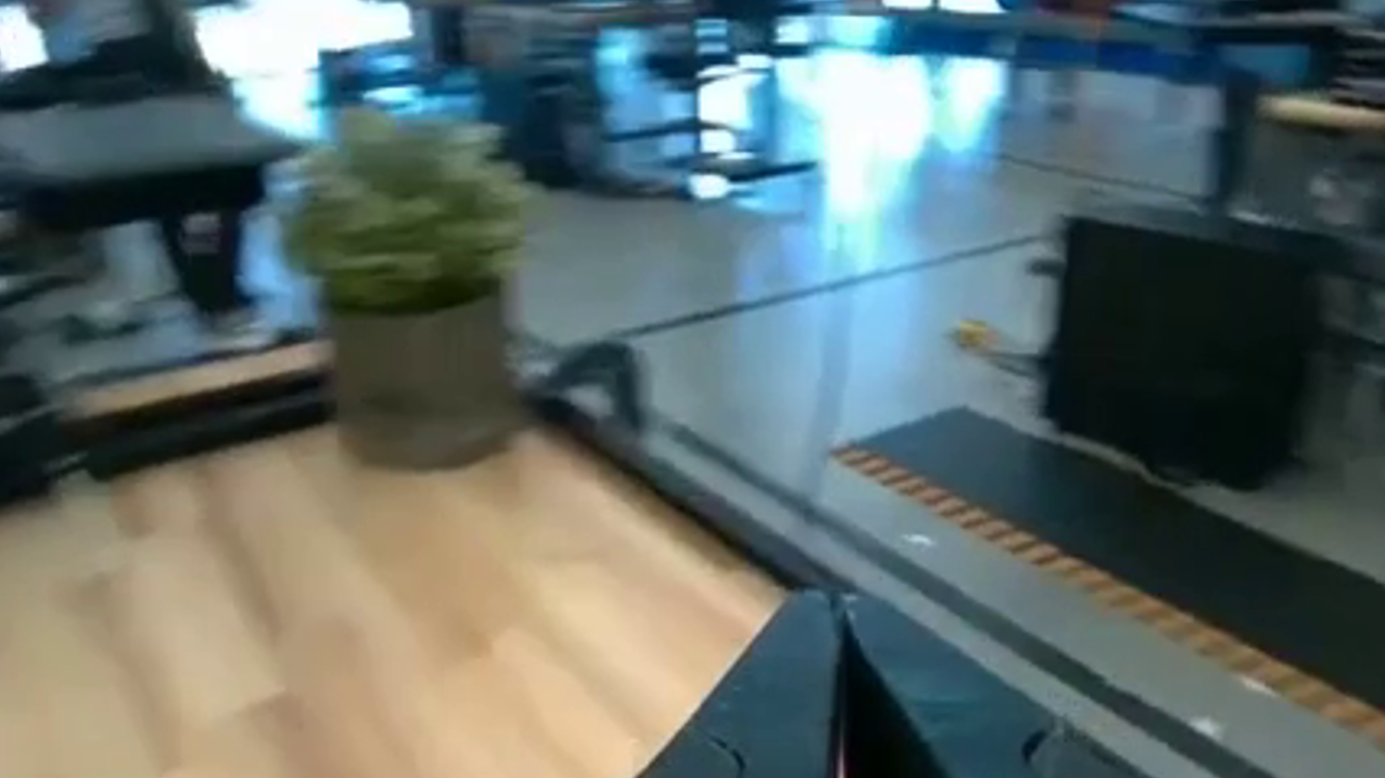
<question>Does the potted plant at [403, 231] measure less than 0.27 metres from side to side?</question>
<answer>Yes</answer>
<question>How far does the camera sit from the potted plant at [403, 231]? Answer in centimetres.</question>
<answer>66</answer>
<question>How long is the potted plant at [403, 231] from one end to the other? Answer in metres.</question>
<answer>0.23</answer>
